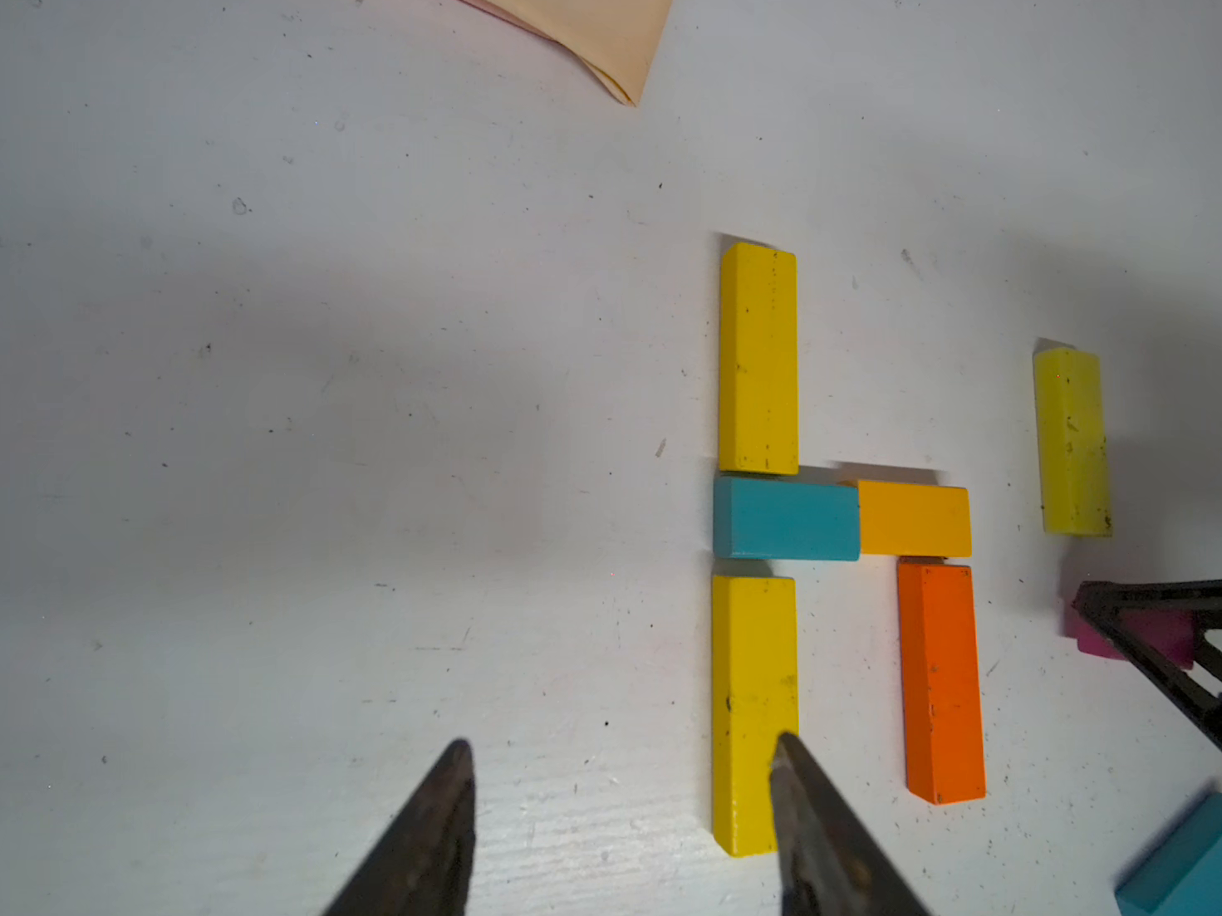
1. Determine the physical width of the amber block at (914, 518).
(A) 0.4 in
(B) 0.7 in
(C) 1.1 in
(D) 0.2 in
(C)
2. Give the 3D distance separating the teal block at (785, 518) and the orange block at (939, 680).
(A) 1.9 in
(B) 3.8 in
(B)
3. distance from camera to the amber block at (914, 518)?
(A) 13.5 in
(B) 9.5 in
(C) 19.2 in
(B)
